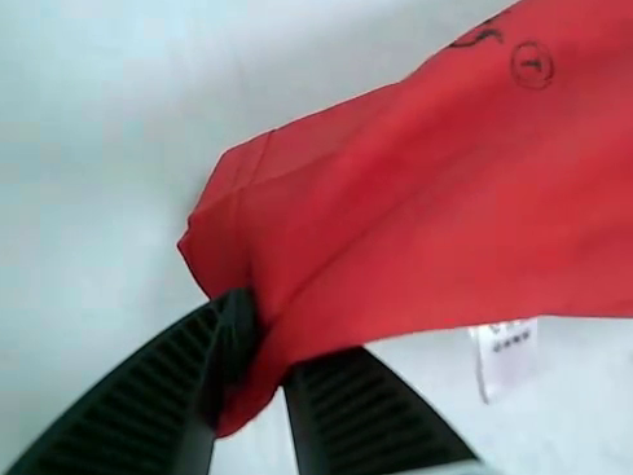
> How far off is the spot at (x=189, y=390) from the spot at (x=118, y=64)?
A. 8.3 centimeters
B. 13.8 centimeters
B. 13.8 centimeters
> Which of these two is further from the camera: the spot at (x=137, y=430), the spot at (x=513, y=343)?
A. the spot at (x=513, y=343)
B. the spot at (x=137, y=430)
A. the spot at (x=513, y=343)
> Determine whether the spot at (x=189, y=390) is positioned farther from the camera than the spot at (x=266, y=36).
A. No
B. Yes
A. No
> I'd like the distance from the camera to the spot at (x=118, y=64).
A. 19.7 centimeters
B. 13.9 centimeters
A. 19.7 centimeters
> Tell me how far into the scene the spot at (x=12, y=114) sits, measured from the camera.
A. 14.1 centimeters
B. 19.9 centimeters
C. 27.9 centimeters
B. 19.9 centimeters
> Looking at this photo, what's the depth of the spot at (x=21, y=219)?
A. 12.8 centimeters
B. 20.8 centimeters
B. 20.8 centimeters
